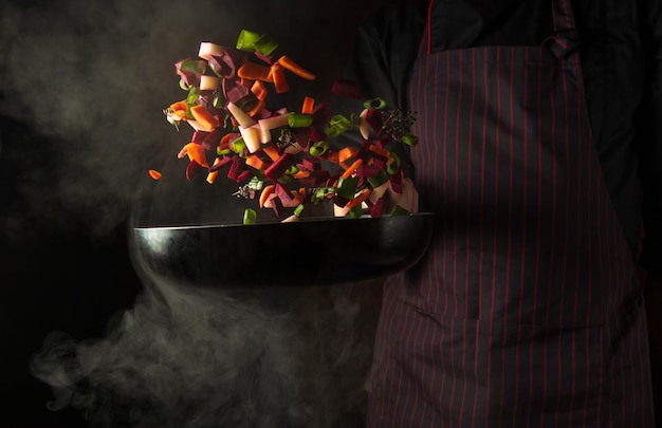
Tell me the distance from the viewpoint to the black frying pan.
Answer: 80.9 cm
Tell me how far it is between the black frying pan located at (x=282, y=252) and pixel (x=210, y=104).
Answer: 18.1 cm
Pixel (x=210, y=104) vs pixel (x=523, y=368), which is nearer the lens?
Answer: Pixel (x=210, y=104)
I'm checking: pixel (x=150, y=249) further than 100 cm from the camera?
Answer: No
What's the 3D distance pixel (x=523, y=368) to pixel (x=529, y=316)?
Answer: 6.9 cm
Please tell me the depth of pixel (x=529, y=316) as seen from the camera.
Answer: 115.8 cm
